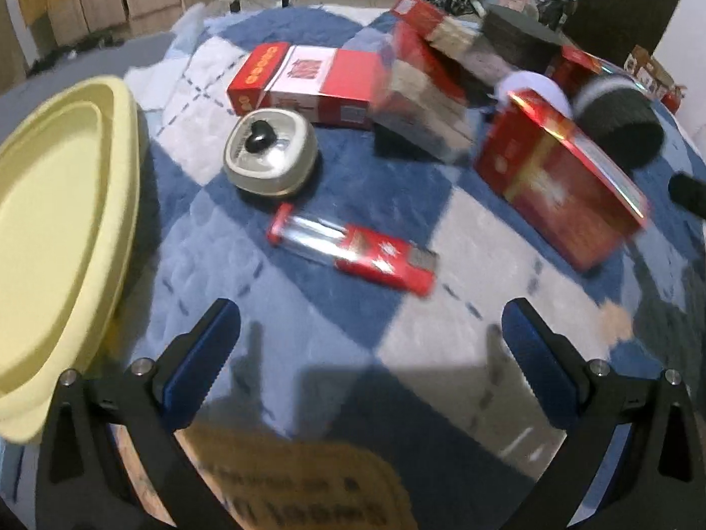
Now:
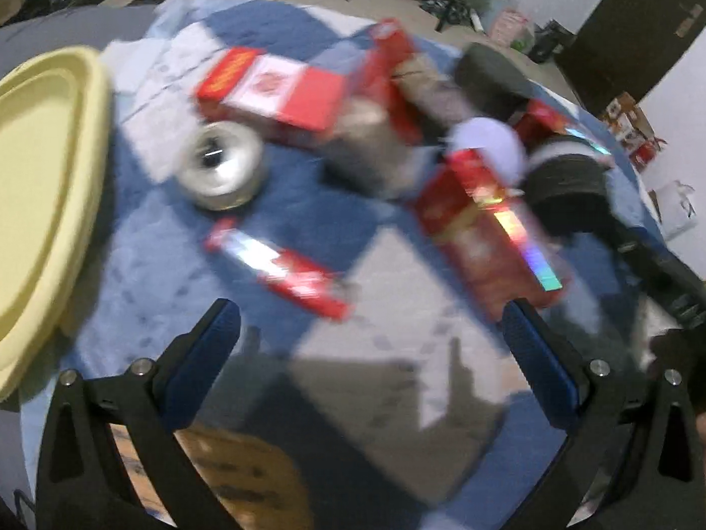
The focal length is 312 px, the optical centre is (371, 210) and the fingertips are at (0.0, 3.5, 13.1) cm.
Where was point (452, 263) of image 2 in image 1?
[526, 217]
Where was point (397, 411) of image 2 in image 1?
[502, 385]
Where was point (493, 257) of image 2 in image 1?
[570, 196]
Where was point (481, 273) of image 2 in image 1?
[559, 219]
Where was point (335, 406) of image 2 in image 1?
[435, 391]
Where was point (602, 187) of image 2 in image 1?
[654, 117]
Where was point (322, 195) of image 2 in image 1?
[380, 168]
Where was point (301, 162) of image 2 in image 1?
[352, 140]
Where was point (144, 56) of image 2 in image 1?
[167, 75]
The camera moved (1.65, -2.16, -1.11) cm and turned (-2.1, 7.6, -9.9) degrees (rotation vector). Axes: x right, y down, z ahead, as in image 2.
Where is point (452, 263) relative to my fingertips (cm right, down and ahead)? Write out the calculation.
Match in image 1: (526, 217)
Lens distortion: noticeable, but triangulation still works here
With the camera's turn undone = (526, 217) rotated by (2.1, -7.6, 9.9) degrees = (475, 227)
Disparity in y = 227 - 263 = -36 px
Pixels from centre = 227 - 210 = 17 px
Depth = (focal length * move down - pixels from centre * move ahead) / disparity = (312 * (-2.16) - 17 * (-1.11)) / (-36) = (-673.92 - (-18.87)) / (-36) = -655.05 / (-36) = 18.2 cm
Right of the camera: about 4.9 cm
Down from the camera: about 3.2 cm
Offset = (right, down, depth) - fingertips = (4.9, 3.2, 18.2) - (0.0, 3.5, 13.1) = (4.9, -0.3, 5.1) cm
Between the fingers? no
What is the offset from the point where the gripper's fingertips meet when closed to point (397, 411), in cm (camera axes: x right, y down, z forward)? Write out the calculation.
Match in image 1: (502, 385)
Lens distortion: too large to triangulate
Depth: about 14.3 cm
Right of the camera: about 1.4 cm
Down from the camera: about 10.9 cm
Offset = (right, down, depth) - fingertips = (1.4, 10.9, 14.3) - (0.0, 3.5, 13.1) = (1.4, 7.4, 1.2) cm
Between the fingers? no
